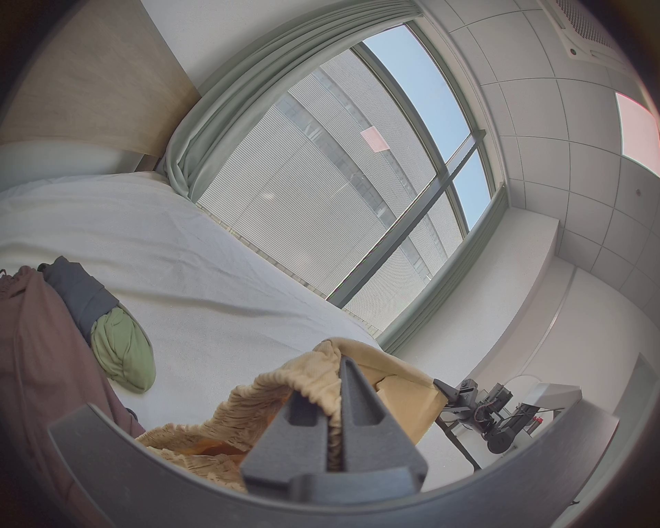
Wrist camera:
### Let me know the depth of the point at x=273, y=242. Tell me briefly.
1.23 meters from the camera.

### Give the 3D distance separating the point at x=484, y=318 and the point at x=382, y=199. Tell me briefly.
1.68 meters

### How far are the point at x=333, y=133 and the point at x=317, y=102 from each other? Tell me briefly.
It's about 0.24 meters.

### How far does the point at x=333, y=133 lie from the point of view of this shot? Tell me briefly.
The point at x=333, y=133 sits about 1.07 meters away.

